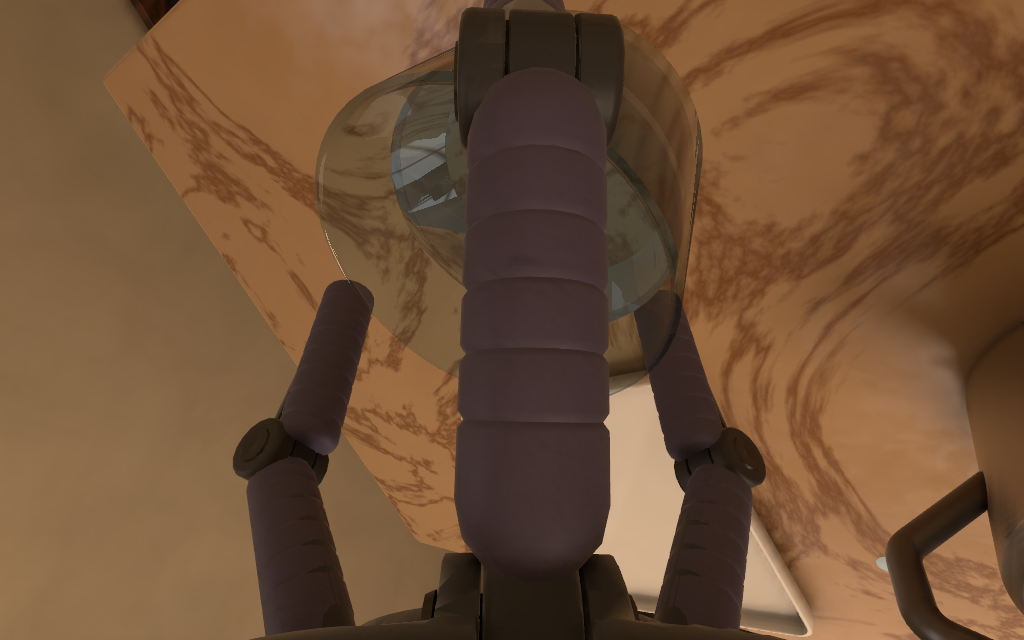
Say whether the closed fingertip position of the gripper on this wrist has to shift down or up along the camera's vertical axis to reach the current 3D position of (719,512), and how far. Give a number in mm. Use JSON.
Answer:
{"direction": "down", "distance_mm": 59}

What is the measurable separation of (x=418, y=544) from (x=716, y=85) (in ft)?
7.851

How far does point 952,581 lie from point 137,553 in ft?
6.081

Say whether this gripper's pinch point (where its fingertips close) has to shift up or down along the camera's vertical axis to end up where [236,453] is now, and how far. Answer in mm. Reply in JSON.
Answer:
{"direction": "down", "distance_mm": 50}

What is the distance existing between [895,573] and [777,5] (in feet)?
1.104

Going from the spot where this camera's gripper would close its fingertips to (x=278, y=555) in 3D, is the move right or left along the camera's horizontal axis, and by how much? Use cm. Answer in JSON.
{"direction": "left", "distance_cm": 4.1}

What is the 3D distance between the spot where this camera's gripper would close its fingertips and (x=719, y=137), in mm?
294

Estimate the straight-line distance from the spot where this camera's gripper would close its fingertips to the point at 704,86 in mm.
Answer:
289

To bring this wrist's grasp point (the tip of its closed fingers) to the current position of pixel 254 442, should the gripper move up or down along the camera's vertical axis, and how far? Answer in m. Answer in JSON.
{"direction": "down", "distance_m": 0.047}

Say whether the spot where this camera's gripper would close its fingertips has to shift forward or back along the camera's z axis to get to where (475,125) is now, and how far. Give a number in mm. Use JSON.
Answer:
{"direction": "back", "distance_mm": 80}

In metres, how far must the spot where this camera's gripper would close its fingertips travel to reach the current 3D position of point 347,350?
0.049

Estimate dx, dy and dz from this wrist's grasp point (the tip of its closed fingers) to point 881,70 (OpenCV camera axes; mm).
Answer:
(214, -124, 172)

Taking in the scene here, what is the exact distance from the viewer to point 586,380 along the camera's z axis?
0.043 meters

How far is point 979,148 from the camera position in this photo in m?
0.300

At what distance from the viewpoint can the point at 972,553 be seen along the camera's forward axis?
455 millimetres

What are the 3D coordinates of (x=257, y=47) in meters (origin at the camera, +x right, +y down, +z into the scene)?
(-0.251, -0.269, 0.514)

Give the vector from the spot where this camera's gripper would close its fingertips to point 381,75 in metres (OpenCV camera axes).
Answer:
(-0.116, -0.198, 0.335)

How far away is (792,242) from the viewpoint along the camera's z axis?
1.243 feet

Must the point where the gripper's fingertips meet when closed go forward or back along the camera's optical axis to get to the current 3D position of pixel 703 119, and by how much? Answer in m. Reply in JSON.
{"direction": "forward", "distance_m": 0.231}

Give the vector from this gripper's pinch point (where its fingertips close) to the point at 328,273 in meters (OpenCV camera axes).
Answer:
(-0.236, -0.040, 0.543)
